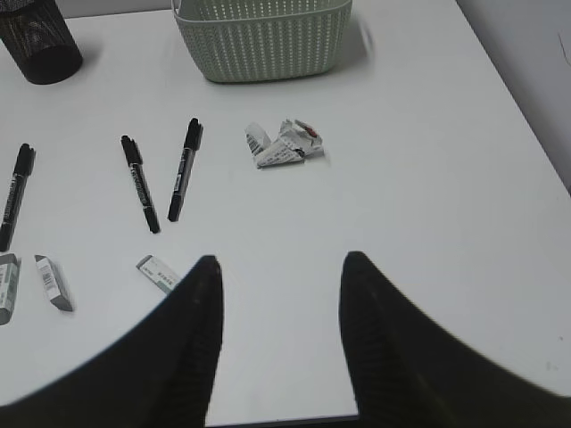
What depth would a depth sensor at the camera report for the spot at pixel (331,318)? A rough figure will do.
34 cm

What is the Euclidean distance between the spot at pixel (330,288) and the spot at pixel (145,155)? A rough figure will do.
25 cm

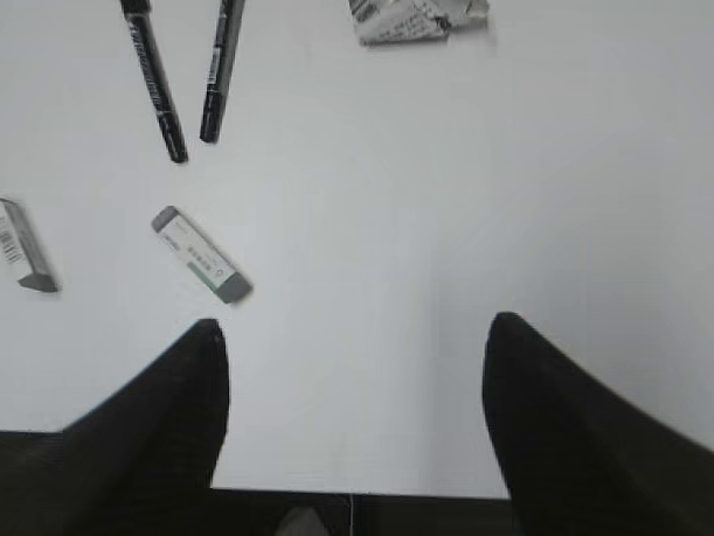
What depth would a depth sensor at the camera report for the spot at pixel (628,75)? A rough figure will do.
30 cm

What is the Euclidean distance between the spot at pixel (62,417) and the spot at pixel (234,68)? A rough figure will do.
20 cm

